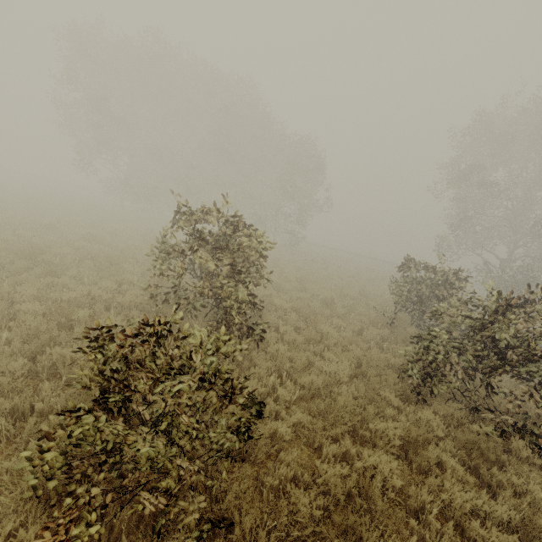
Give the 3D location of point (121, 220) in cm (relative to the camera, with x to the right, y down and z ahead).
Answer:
(-1236, -417, 2241)

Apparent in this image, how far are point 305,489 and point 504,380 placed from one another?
871 cm

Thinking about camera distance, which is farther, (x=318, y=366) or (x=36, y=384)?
(x=318, y=366)

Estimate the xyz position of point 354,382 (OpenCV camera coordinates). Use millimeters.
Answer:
(2060, 2750, 6691)

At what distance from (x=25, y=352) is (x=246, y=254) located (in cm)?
480

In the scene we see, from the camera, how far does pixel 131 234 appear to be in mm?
17703

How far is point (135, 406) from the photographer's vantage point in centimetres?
250

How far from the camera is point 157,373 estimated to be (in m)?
2.84

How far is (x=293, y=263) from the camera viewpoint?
70.4 feet

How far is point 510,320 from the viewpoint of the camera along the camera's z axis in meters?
5.55

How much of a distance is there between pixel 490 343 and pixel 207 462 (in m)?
6.24

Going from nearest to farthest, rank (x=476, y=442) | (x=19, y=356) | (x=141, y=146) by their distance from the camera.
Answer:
(x=19, y=356), (x=476, y=442), (x=141, y=146)

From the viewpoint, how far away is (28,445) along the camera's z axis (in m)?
3.72

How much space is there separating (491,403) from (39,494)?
30.2 ft

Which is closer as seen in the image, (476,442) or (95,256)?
(476,442)

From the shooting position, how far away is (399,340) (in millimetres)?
10047

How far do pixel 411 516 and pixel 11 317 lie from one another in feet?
28.1

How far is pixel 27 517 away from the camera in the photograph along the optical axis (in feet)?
9.74

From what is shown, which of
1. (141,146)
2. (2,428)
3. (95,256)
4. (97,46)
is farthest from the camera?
(141,146)

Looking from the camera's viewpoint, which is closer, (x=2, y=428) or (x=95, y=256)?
(x=2, y=428)

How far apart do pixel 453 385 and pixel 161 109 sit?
104 ft

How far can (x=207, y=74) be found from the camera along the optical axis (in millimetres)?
27594

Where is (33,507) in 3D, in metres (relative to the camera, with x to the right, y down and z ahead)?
(-2.54, 2.54, 2.90)
